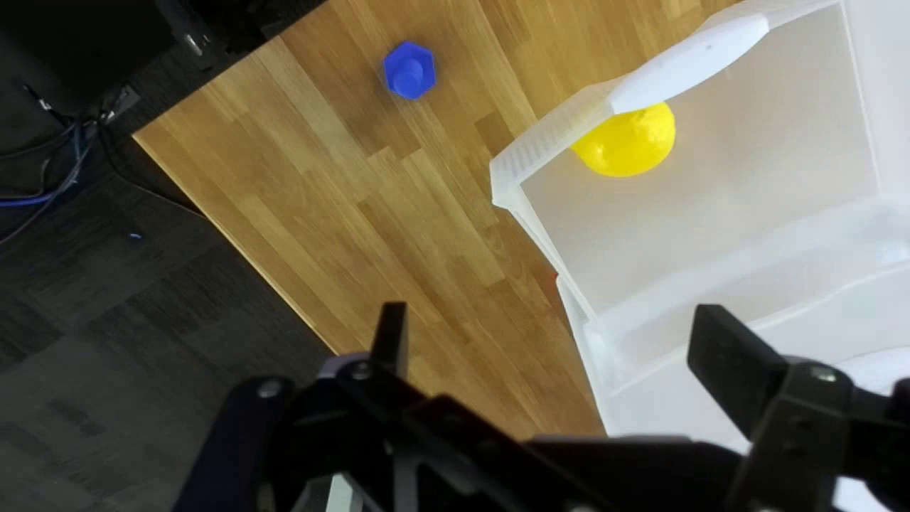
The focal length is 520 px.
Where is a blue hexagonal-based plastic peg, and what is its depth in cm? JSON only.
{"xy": [409, 65], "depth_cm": 46.3}
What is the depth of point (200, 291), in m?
1.522
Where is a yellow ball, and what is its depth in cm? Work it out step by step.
Pixel: (623, 148)
Edge pixels: (580, 158), (675, 131)
Size in the image = sqrt((675 - 580)^2 + (158 - 131)^2) = 99 px
Physical size ≈ 5.8 cm
Depth = focal length * physical size / size in the image = 520 * 5.8 / 99 = 30.5 cm
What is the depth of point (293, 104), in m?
0.496
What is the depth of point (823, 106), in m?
0.362
